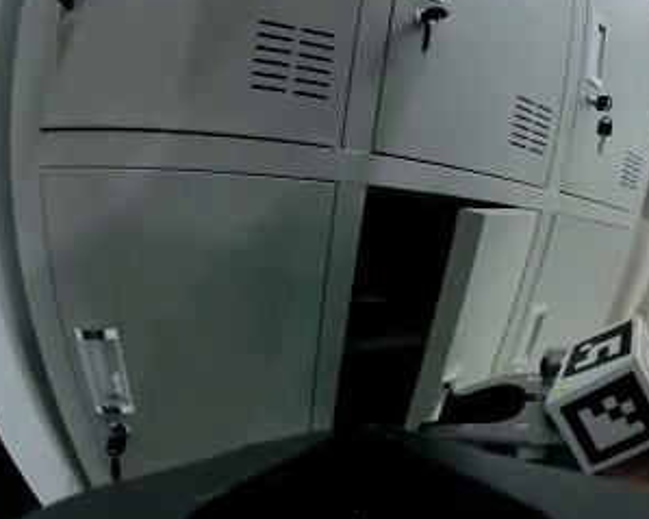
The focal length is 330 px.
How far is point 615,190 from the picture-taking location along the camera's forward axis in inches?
16.59

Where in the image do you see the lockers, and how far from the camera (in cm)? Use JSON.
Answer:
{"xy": [224, 55], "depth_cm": 23.9}

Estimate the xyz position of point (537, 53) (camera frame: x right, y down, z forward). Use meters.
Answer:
(0.245, -0.250, 0.309)

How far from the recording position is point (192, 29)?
0.226 meters

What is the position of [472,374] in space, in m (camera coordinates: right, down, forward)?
(0.215, 0.169, 0.433)

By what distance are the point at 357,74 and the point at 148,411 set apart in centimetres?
39.6

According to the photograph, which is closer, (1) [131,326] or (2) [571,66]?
(1) [131,326]

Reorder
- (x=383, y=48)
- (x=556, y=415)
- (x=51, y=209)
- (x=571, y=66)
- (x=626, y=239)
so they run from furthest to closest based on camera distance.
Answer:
(x=626, y=239), (x=571, y=66), (x=383, y=48), (x=51, y=209), (x=556, y=415)

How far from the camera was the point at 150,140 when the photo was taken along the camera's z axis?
0.244 meters

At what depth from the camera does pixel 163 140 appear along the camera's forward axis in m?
0.247

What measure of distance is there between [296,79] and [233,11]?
0.076 meters

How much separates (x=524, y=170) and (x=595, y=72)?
0.206 meters

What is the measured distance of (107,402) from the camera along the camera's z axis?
0.297 metres

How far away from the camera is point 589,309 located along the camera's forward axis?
0.496 meters

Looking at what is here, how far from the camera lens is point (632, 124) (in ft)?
1.287

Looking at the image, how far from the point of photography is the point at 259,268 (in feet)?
0.998

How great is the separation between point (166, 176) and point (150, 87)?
7.2 centimetres

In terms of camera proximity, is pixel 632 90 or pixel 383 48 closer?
pixel 383 48
